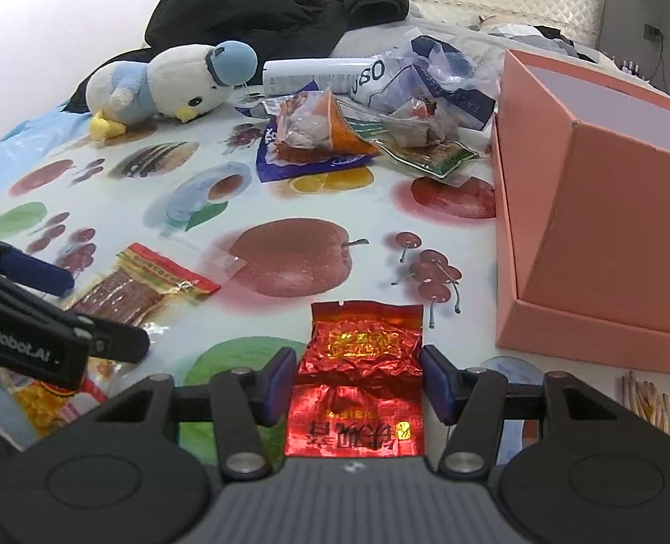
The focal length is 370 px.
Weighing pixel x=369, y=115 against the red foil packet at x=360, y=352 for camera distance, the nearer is the red foil packet at x=360, y=352.
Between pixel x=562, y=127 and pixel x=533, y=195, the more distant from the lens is pixel x=533, y=195.
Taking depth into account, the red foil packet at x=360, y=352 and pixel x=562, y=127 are twelve centimetres apart.
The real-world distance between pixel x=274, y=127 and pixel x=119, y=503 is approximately thirty-seven centimetres.
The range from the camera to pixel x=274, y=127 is thirty-seven centimetres.
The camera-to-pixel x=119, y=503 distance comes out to four centimetres.
